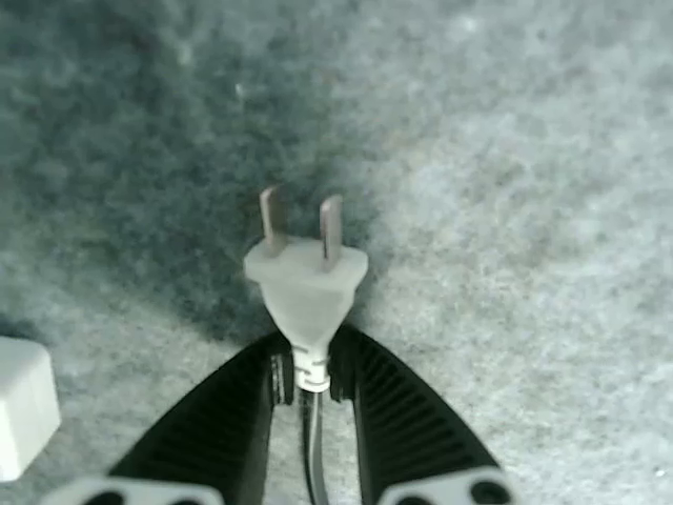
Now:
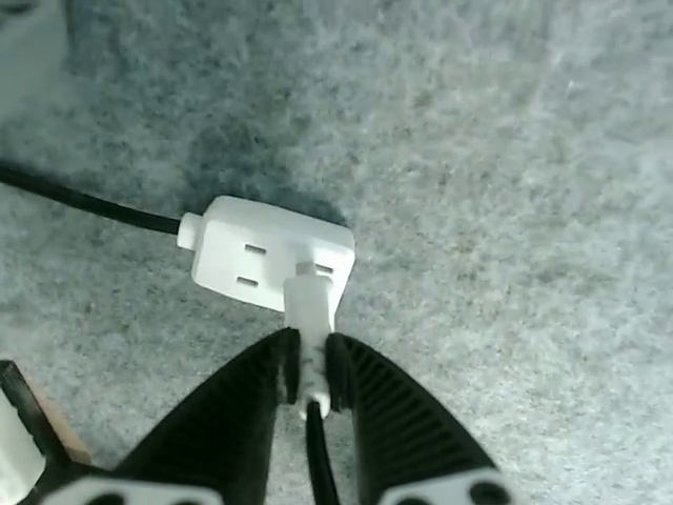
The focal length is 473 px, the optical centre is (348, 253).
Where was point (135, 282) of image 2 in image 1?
out of view
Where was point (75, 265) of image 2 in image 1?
out of view
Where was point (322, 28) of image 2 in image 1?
out of view
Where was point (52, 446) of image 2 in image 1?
out of view
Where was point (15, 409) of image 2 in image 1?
out of view
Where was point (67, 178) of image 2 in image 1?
out of view
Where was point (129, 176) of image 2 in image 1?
out of view
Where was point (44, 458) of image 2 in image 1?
out of view
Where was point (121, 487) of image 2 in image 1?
on the gripper
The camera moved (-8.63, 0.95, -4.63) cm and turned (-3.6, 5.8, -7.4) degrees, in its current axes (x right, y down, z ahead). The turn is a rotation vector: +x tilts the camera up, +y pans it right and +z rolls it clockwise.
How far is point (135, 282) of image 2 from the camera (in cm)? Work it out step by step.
Same point in image 1: out of view, so can't triangulate
Estimated depth ≈ 16.2 cm
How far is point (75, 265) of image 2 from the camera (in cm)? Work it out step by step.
Same point in image 1: out of view, so can't triangulate
Estimated depth ≈ 15.9 cm
